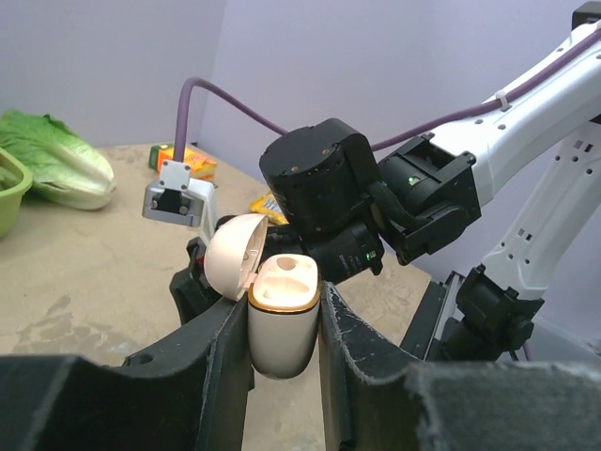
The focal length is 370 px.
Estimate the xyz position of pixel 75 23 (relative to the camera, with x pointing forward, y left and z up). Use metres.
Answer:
(0.611, 0.390, 0.347)

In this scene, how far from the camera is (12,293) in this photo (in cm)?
38.1

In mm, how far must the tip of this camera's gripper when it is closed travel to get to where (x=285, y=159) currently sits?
110

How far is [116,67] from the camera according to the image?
0.707 m

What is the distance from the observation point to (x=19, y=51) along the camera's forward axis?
1.857 feet

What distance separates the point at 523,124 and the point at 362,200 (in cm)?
14.2

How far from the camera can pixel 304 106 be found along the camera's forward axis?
83.1 cm

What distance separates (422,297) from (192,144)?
0.726 metres

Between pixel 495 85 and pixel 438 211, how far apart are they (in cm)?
51.2

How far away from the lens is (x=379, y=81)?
0.740 meters

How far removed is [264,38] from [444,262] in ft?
2.117

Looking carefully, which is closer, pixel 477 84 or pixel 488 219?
pixel 477 84

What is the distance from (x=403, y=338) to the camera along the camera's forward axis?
1.758 feet

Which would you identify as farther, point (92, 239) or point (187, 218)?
point (92, 239)

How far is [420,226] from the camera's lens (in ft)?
0.858

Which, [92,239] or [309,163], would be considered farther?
[92,239]

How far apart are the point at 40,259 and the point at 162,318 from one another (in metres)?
0.168

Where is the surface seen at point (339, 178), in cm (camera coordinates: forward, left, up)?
(23.4, -2.1, 3.2)

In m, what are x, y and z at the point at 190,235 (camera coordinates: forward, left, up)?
(0.583, 0.185, -0.011)

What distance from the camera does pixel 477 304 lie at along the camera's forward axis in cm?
45.1

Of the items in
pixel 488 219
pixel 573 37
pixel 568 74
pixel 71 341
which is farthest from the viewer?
pixel 488 219

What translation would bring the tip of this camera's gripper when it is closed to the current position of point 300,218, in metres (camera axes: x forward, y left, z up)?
(0.100, -0.004, 0.031)

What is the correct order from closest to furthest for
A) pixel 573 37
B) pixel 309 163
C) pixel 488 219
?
1. pixel 309 163
2. pixel 573 37
3. pixel 488 219

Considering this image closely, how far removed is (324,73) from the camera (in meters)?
0.790

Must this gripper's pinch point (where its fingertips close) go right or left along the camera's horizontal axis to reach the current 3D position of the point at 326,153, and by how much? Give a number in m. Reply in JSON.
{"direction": "right", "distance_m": 0.020}

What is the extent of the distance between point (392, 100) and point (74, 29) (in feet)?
1.925

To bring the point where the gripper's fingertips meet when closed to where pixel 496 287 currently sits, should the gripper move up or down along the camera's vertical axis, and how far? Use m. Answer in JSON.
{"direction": "down", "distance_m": 0.047}
